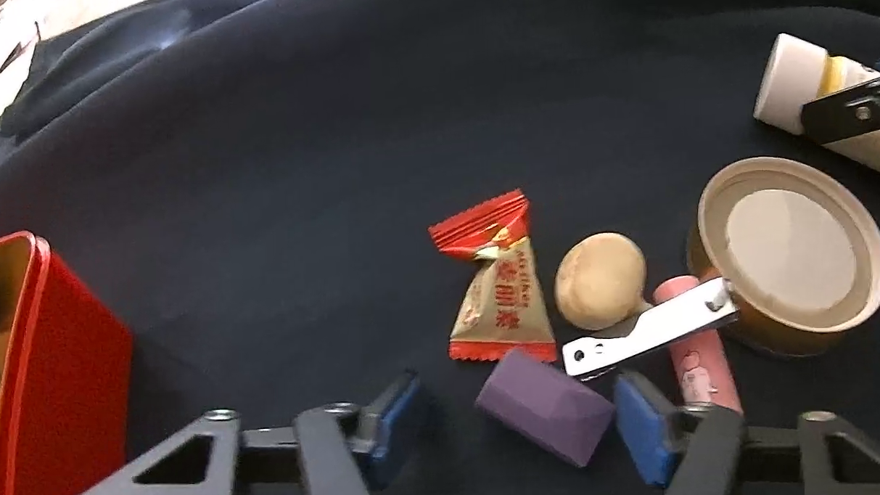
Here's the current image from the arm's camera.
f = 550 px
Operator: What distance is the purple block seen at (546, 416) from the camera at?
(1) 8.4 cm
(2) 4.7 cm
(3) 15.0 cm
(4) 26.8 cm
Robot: (3) 15.0 cm
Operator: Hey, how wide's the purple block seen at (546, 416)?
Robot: 2.2 cm.
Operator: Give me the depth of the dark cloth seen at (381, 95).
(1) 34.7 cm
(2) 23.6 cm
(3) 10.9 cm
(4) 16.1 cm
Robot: (2) 23.6 cm
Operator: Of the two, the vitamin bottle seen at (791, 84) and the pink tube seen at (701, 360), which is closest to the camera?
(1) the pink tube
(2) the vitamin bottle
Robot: (1) the pink tube
